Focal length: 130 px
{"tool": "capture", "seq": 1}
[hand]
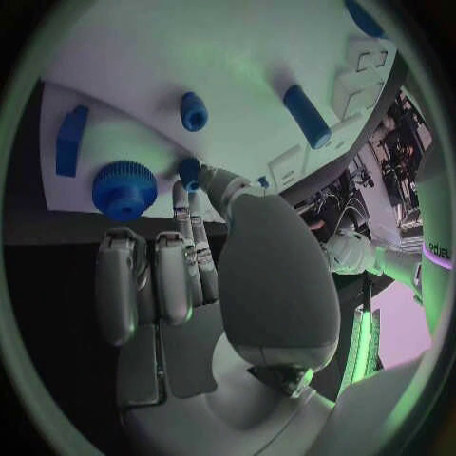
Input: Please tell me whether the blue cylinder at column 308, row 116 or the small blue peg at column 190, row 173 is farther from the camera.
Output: small blue peg
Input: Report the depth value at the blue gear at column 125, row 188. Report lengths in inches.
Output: 3.2
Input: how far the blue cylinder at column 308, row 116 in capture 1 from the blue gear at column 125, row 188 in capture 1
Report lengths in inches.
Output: 5.4
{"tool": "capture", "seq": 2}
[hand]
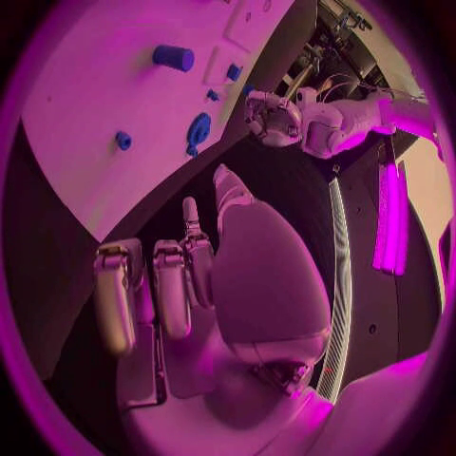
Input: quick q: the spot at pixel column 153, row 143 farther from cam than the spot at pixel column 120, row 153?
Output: yes
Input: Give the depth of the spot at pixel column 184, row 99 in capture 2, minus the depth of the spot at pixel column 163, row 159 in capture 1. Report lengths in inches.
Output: 2.1
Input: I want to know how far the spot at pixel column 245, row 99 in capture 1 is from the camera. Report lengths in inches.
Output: 2.6
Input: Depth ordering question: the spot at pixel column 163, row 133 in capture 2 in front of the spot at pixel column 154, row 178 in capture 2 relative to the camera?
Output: yes
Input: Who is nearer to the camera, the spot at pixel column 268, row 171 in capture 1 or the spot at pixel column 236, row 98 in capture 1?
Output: spot at pixel column 236, row 98 in capture 1
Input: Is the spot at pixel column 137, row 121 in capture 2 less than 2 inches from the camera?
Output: no
